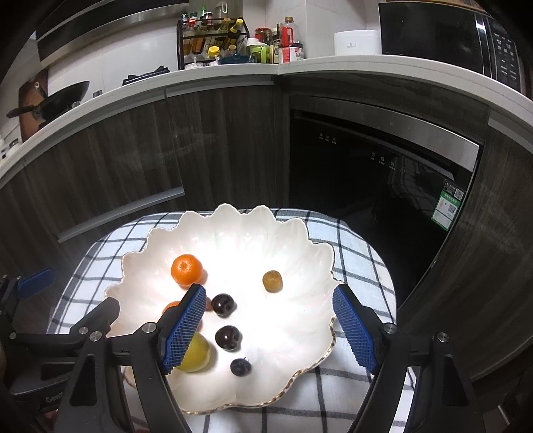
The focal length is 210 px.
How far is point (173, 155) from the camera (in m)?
0.580
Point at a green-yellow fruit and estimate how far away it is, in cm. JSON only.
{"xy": [197, 355], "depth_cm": 16.3}
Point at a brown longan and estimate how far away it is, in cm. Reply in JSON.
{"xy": [272, 281], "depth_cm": 25.6}
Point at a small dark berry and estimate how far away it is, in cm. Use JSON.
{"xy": [241, 367], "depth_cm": 17.3}
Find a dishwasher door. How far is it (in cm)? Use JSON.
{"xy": [366, 173], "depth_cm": 44.4}
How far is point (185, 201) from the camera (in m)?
0.691
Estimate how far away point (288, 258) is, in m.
0.281
